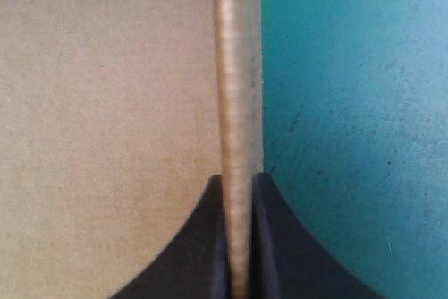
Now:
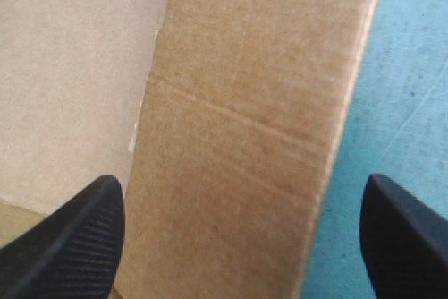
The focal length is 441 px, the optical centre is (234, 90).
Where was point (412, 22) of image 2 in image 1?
[392, 114]
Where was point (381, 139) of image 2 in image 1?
[364, 192]
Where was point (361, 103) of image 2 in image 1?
[353, 165]
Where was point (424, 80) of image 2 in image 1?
[397, 154]
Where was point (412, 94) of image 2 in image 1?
[388, 163]
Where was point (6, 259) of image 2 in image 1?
on the gripper
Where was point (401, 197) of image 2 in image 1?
on the gripper
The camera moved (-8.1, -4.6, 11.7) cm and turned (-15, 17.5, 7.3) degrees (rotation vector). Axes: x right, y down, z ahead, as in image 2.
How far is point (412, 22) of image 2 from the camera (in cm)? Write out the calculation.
In image 1: (392, 114)
Lens distortion: small
Without the rotation = (392, 114) rotated by (15, -17.5, -7.3) degrees = (247, -13)
Parallax in x = 247 - 412 = -165 px
Pixels from centre = 247 - 234 = 13 px
Depth = (focal length * move right - pixels from centre * move ahead) / parallax = (441 * (-8.1) - 13 * 11.7) / (-165) = (-3572.1 - 152.1) / (-165) = -3724.2 / (-165) = 22.6 cm
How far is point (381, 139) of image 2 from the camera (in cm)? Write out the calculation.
In image 1: (364, 192)
Lens distortion: small
Without the rotation = (364, 192) rotated by (15, -17.5, -7.3) degrees = (228, 65)
Parallax in x = 228 - 381 = -153 px
Pixels from centre = 228 - 234 = -6 px
Depth = (focal length * move right - pixels from centre * move ahead) / parallax = (441 * (-8.1) - (-6) * 11.7) / (-153) = (-3572.1 - (-70.2)) / (-153) = -3501.9 / (-153) = 22.9 cm
